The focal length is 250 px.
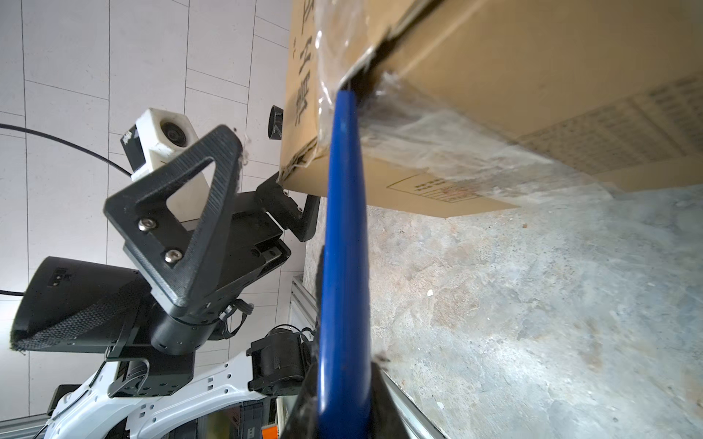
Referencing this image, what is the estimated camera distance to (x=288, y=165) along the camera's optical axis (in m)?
0.154

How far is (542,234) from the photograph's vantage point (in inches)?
7.59

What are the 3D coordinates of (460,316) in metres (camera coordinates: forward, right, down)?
(0.251, 0.125, 0.076)

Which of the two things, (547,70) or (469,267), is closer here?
(547,70)

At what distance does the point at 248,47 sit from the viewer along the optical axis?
23.36 inches

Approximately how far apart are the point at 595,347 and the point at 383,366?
240 millimetres

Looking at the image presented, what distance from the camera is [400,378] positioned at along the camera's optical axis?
12.60 inches

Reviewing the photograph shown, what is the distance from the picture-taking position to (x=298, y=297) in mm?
676

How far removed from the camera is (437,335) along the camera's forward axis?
0.898 feet

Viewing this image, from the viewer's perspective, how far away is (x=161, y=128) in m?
0.184

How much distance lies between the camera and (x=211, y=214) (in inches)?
4.73

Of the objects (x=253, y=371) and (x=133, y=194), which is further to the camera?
(x=253, y=371)

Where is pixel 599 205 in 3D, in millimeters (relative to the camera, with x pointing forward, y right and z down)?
(165, 175, -21)

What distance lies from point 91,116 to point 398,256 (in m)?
0.660

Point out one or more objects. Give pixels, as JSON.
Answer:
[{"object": "tape", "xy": [418, 125]}]

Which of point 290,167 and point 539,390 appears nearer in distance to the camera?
point 290,167

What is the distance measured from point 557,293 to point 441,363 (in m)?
0.133

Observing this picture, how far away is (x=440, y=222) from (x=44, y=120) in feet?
2.425
